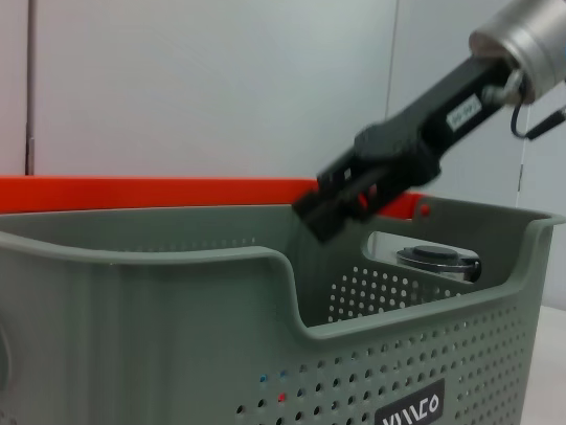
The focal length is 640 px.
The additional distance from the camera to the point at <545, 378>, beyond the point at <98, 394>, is 18.3 inches.
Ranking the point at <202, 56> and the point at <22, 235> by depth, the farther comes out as the point at <202, 56>.
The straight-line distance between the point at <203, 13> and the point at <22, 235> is 9.4 inches.
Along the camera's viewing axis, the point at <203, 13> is 21.0 inches out.
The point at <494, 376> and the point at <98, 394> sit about 9.9 inches from each other.
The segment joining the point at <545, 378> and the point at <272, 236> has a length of 13.5 inches.
